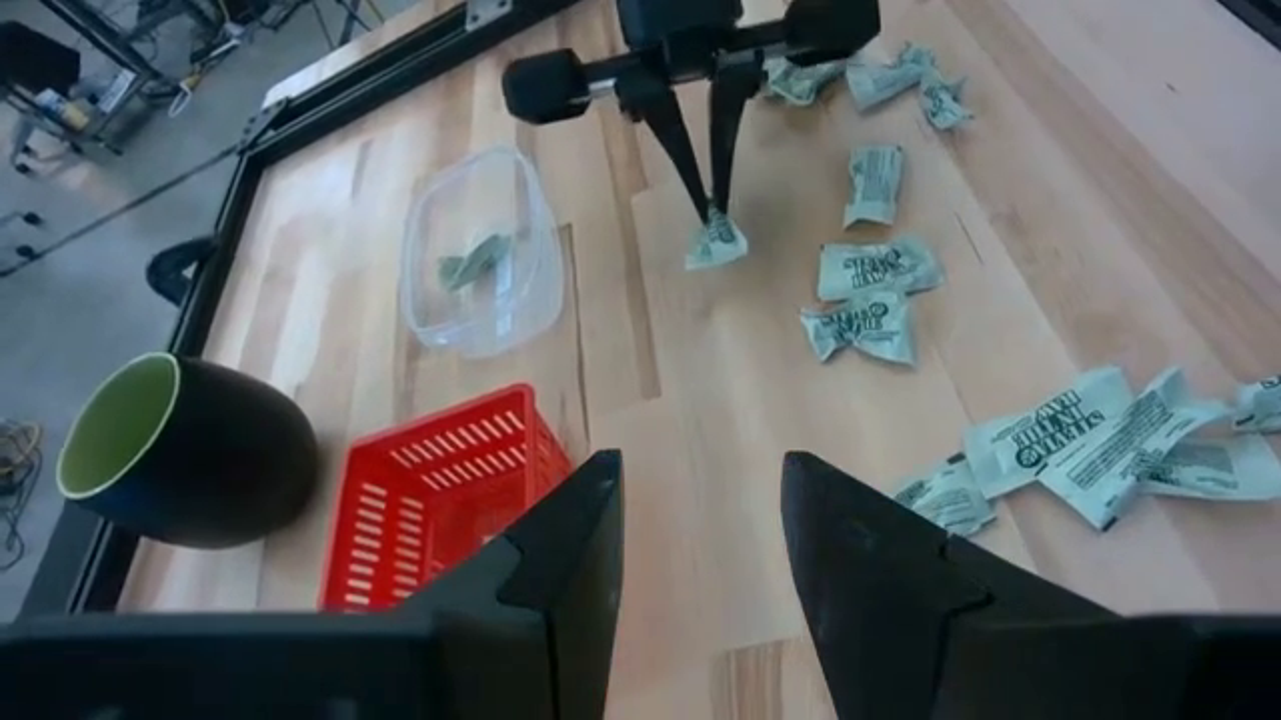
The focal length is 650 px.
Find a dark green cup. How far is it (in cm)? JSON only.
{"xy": [179, 449], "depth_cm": 32.8}
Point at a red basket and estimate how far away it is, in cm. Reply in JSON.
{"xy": [431, 499], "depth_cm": 35.5}
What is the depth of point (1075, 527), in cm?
23.3
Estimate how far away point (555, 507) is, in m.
0.08
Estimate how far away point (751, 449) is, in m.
0.30
